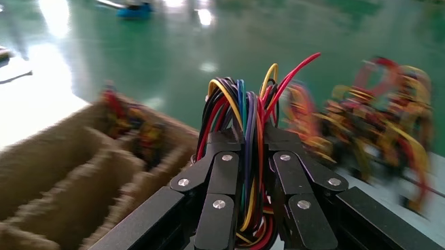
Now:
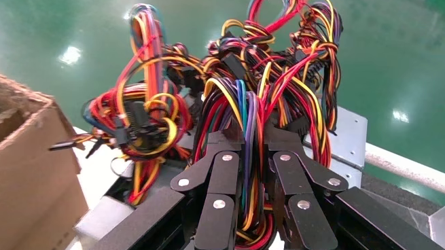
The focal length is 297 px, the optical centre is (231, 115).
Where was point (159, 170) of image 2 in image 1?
hidden
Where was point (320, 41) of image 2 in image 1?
[415, 102]
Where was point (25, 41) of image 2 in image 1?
[131, 92]
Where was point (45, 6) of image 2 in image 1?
[147, 63]
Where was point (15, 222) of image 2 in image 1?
hidden
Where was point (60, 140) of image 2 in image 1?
hidden
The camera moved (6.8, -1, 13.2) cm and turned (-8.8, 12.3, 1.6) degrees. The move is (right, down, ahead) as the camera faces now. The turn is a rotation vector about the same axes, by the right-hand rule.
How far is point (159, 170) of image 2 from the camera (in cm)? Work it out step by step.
Same point in image 1: hidden, so can't triangulate
Depth by eye ≈ 22.6 cm
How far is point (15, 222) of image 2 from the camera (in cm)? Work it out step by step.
Same point in image 1: hidden, so can't triangulate
Depth by eye ≈ 32.1 cm
